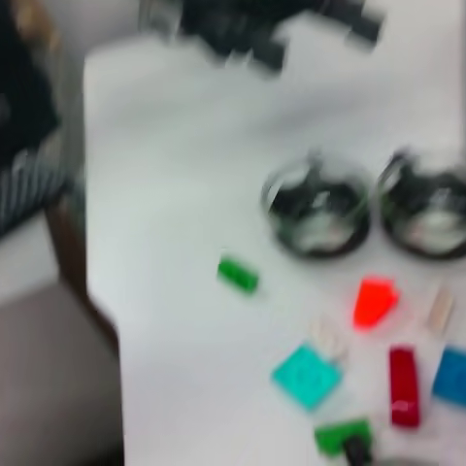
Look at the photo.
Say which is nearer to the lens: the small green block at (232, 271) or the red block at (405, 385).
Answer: Closer: the red block
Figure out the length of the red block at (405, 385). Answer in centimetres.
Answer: I'd guess 5.1 cm.
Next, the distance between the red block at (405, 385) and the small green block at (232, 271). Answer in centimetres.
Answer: It's about 15.5 cm.
